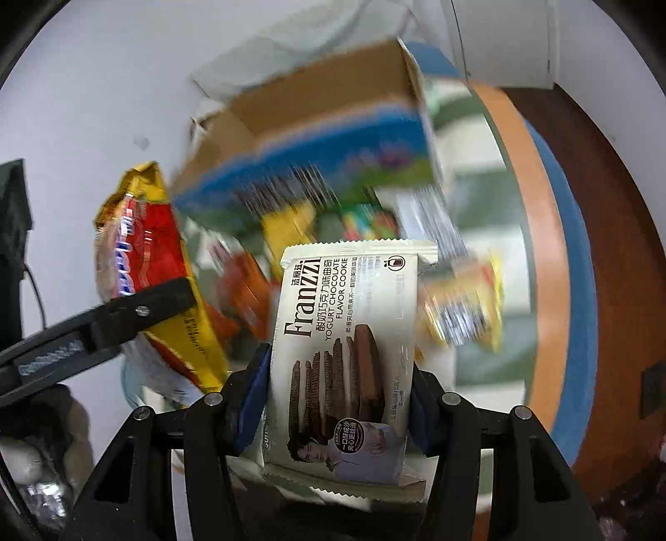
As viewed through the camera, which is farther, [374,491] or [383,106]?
[383,106]

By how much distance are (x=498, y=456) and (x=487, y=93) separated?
0.377 meters

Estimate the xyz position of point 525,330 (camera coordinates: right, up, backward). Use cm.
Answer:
(16.6, -4.1, -17.2)

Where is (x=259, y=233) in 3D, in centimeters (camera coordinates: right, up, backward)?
(-9.8, 6.7, -33.6)

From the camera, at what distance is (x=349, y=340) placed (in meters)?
0.095

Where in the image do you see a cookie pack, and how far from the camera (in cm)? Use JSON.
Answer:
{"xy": [354, 333], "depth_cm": 9.5}

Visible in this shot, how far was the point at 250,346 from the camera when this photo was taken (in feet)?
0.998

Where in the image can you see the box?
(316, 125)

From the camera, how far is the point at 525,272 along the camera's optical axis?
180mm

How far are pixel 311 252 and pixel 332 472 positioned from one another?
9.3 centimetres

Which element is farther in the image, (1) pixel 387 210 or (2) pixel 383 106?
(2) pixel 383 106

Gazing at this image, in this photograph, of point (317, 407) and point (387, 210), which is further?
point (387, 210)

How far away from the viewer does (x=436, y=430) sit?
6.6cm

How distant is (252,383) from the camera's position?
3.47 inches

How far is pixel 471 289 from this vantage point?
0.195m

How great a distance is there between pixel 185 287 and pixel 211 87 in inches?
75.93

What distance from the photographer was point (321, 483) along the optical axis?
0.080 meters

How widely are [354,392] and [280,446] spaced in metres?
0.041

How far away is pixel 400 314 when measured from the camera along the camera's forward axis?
93 millimetres
